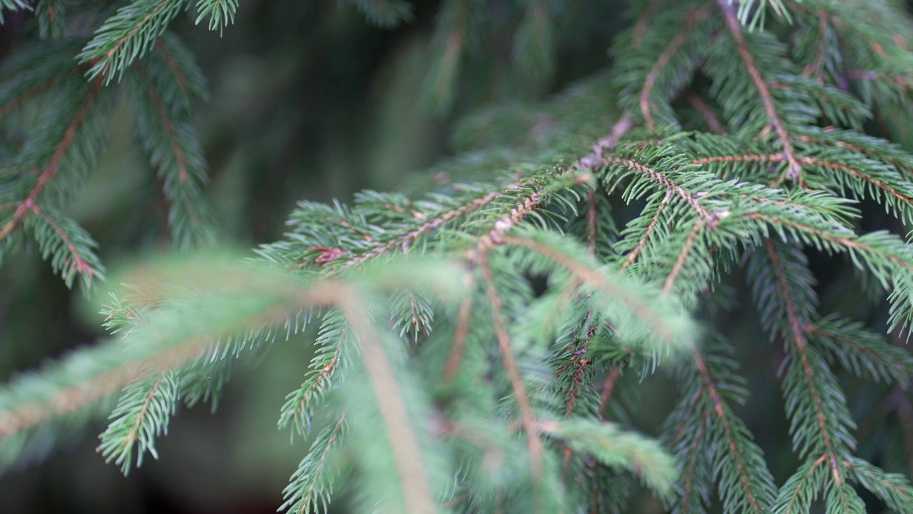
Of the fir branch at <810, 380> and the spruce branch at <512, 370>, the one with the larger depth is the fir branch.
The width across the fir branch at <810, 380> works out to 0.025 meters.
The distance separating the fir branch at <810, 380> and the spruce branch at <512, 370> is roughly 0.197 meters.
